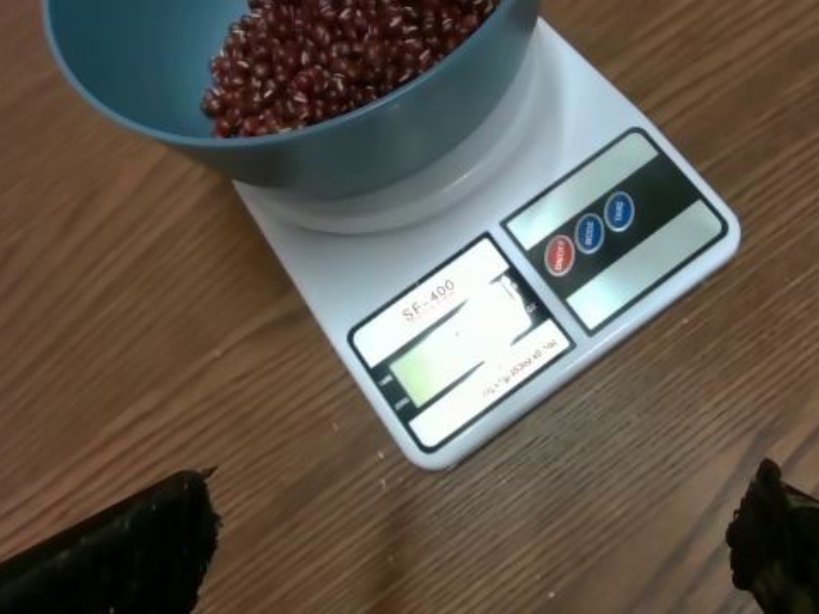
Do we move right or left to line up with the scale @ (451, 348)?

left

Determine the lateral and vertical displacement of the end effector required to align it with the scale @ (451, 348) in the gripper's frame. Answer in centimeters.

1.2 to the left / 3.1 down

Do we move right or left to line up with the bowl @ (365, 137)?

left

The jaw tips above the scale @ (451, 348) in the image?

no

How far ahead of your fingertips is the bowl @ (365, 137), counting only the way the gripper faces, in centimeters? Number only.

8.5

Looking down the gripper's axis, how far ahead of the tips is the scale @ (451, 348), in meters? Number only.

0.107

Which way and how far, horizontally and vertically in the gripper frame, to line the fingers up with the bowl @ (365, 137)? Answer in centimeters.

3.2 to the left / 4.8 up

